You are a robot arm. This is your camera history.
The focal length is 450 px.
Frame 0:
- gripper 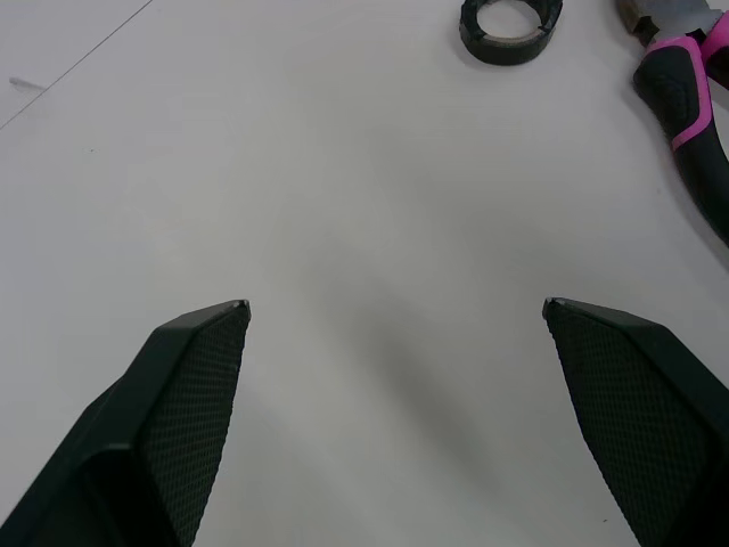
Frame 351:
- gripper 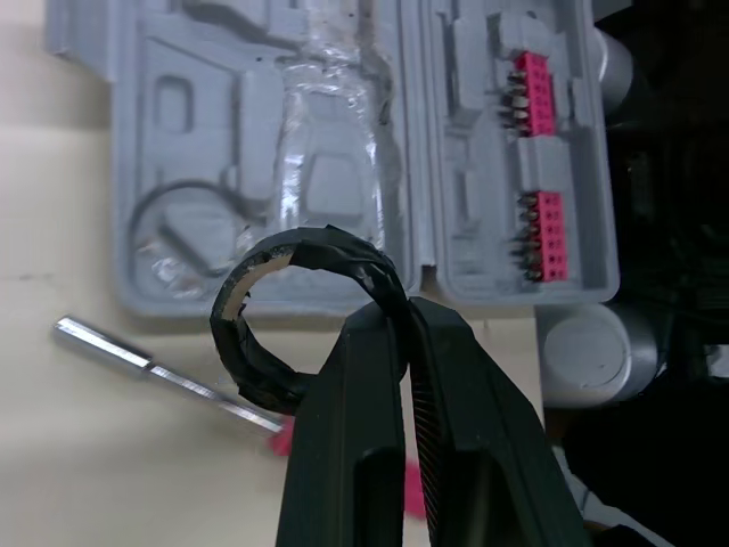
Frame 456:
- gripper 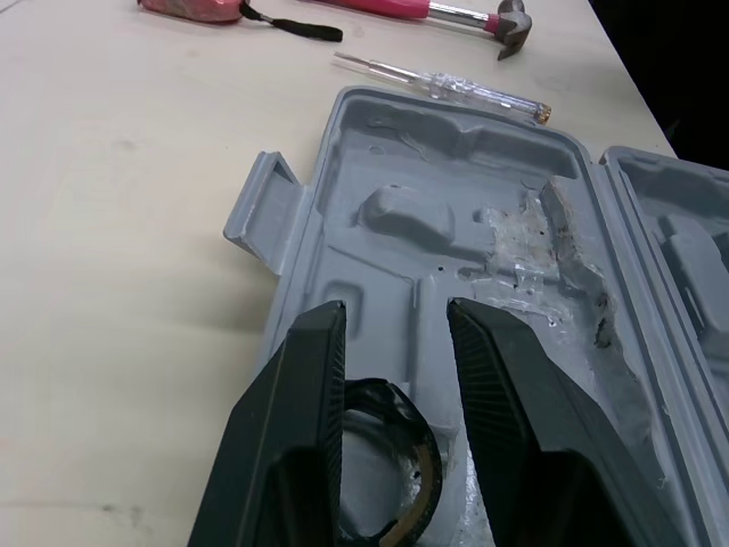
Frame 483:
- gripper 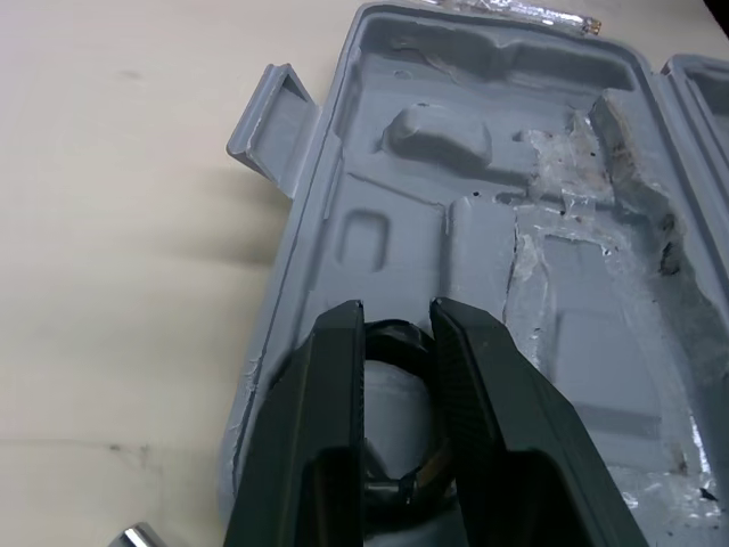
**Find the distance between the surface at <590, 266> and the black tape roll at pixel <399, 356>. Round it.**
about 0.06 metres

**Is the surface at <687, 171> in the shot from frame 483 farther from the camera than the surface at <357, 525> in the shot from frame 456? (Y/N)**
Y

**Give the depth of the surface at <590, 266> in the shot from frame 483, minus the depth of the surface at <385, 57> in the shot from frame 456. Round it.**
-0.14 metres

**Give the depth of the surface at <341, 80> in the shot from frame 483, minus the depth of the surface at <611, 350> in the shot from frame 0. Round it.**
0.07 metres

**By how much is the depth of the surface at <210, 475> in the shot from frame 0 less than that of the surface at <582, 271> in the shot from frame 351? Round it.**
0.15 metres

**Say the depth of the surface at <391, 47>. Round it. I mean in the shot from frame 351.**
about 0.20 metres

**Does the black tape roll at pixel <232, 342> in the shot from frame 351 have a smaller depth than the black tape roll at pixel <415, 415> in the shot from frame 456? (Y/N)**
Y

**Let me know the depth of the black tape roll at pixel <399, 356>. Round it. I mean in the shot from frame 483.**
about 0.10 metres

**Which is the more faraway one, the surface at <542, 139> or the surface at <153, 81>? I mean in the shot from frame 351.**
the surface at <542, 139>

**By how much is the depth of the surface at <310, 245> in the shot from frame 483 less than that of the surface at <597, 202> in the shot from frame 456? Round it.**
0.07 metres

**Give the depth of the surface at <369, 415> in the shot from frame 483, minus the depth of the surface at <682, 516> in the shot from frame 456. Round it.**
-0.02 metres

